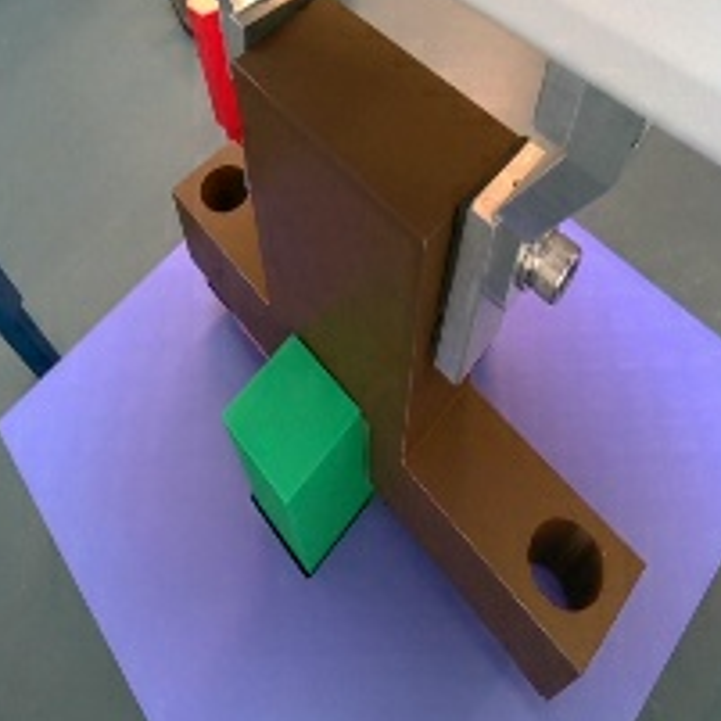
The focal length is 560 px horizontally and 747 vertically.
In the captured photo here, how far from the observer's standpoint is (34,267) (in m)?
0.33

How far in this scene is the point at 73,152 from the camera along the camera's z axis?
0.37 m

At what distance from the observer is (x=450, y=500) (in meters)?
0.17

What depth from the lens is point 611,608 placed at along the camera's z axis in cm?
15.6

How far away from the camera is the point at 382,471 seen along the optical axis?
7.34 inches

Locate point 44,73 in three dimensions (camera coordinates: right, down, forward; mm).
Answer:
(-238, -162, 406)

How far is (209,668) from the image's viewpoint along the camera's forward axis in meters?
0.19

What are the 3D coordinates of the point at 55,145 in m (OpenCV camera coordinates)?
(-0.211, -0.112, 0.375)

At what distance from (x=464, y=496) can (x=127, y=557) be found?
127mm

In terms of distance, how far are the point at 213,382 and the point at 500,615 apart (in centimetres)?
13.2

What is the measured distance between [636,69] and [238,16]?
10.4 cm

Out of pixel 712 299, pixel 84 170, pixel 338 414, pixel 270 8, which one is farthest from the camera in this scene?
pixel 84 170

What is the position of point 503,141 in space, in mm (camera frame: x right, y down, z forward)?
(31, -35, 123)

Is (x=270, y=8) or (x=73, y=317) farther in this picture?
(x=73, y=317)

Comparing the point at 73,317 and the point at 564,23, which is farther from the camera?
the point at 73,317

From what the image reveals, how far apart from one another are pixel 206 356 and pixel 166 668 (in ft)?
0.31

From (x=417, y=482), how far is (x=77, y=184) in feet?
0.98

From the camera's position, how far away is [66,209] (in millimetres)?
351

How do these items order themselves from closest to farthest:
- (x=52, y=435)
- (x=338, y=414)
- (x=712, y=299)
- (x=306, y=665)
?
(x=338, y=414), (x=306, y=665), (x=52, y=435), (x=712, y=299)

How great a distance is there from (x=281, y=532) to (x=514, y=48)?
0.31m

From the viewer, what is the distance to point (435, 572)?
202 mm

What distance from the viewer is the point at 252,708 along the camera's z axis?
18.5 centimetres

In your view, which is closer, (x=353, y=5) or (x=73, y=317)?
(x=73, y=317)
